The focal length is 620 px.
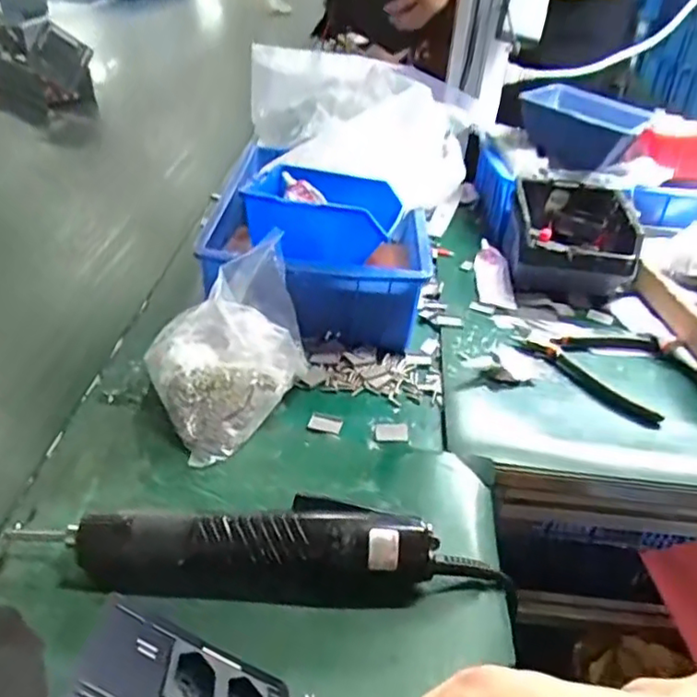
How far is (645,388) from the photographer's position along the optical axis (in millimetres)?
535

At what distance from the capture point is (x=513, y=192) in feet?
2.323

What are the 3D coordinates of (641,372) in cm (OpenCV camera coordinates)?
(26.2, 2.2, 55.4)

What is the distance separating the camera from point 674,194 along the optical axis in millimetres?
710

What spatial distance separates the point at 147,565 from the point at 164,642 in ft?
0.223

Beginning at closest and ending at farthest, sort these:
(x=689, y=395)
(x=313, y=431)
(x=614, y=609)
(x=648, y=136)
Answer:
1. (x=313, y=431)
2. (x=689, y=395)
3. (x=648, y=136)
4. (x=614, y=609)

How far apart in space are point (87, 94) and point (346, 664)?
0.981m

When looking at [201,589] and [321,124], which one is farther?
[321,124]

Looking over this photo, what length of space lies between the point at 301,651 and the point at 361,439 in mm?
164

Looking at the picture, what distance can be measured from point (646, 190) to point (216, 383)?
1.768 ft

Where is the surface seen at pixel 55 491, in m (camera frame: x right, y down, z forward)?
(-0.186, 0.091, 0.393)

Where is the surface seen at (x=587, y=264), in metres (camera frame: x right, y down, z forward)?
(0.238, -0.084, 0.616)

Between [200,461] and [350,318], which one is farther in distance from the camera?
[350,318]

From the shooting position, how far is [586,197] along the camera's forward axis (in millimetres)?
702

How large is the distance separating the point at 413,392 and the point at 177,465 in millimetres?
198

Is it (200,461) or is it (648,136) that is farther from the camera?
(648,136)

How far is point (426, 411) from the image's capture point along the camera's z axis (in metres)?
0.497

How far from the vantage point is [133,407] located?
1.514 feet

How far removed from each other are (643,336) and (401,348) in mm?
235

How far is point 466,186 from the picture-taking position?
83.5 centimetres

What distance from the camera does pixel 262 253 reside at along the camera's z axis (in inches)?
19.17

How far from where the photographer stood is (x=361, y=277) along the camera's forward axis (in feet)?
1.646

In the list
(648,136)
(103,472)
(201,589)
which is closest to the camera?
(201,589)
